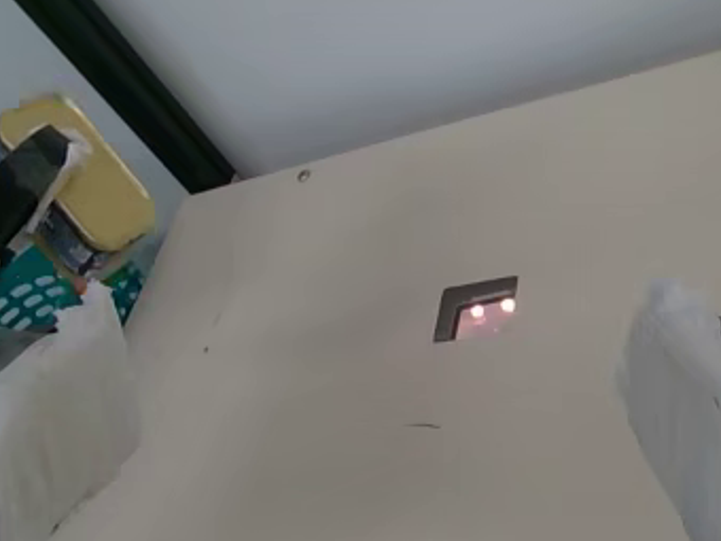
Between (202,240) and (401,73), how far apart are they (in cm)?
26.2

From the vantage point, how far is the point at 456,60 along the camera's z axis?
78.6 cm

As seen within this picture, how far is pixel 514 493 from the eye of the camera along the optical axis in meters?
0.50

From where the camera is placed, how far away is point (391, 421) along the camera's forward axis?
58.8 cm

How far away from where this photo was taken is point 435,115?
841 mm

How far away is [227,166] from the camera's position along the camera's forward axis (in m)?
0.96

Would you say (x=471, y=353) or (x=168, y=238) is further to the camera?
(x=168, y=238)

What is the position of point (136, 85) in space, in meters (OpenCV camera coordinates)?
(-0.221, -0.182, 0.867)

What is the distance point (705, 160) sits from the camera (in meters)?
0.58

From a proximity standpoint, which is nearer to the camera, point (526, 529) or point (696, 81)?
point (526, 529)

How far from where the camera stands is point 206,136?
3.080 feet

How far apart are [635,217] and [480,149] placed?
0.596 ft

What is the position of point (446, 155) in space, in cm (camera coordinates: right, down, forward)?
(7.7, -10.0, 74.7)

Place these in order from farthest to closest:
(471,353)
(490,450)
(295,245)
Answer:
1. (295,245)
2. (471,353)
3. (490,450)

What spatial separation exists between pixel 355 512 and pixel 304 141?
0.47 metres

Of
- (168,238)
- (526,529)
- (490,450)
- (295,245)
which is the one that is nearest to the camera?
(526,529)

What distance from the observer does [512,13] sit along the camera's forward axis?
28.92 inches

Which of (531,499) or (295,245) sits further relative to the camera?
(295,245)

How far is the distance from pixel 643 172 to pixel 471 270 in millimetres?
146

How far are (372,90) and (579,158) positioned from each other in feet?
0.85

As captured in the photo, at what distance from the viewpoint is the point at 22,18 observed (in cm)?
86.5

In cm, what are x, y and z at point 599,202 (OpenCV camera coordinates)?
(17.7, -5.0, 61.3)

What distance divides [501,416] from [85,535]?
0.37 meters
